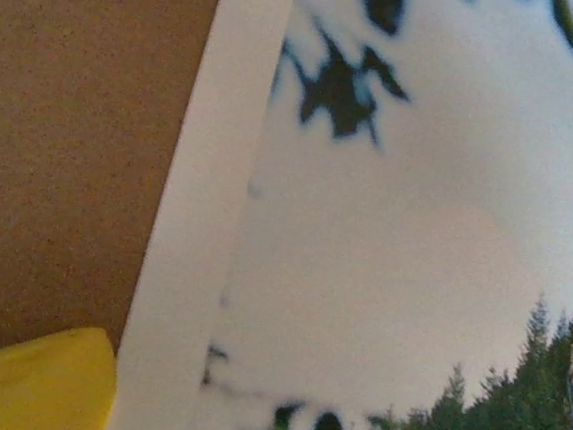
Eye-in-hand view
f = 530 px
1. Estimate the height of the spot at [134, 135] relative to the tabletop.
Relative to the tabletop, the height of the spot at [134, 135] is 0 millimetres.
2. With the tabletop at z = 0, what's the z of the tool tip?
The fingertips are 23 millimetres off the tabletop.
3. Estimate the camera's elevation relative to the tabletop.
The lens's height over the tabletop is 110 millimetres.
